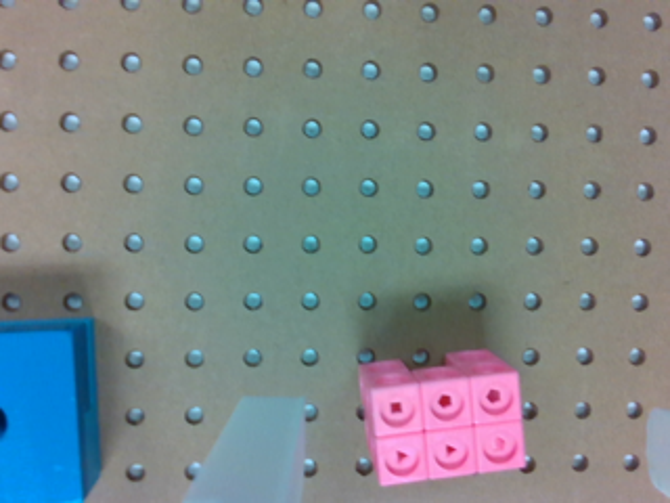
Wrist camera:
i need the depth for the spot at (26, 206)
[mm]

Approx. 255 millimetres

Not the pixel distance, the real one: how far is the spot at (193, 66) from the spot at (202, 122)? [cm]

Approx. 2.3 centimetres

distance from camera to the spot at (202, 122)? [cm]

Approx. 25.8 centimetres

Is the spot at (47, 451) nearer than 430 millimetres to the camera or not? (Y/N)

Y

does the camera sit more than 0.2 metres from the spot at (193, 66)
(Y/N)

Y

